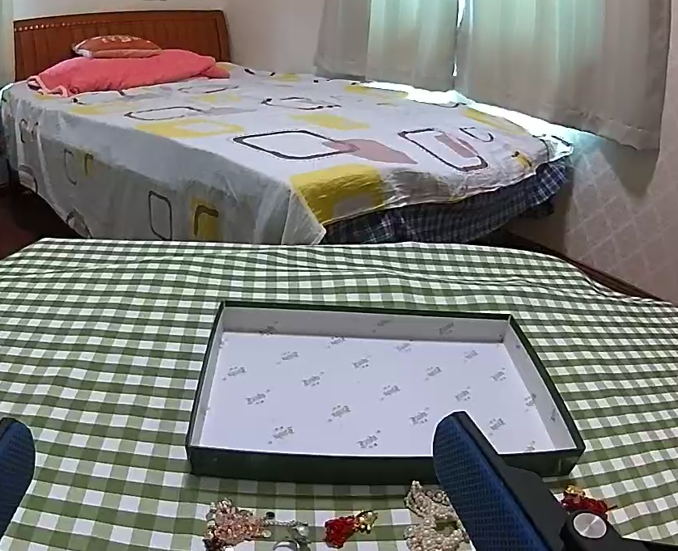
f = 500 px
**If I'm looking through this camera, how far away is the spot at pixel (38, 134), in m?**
Around 1.522 m.

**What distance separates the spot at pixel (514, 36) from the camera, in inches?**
Around 67.2 in.

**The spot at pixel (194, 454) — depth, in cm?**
Around 33.3 cm.

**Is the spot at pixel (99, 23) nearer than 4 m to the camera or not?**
Yes.

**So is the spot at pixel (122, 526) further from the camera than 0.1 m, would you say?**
Yes.

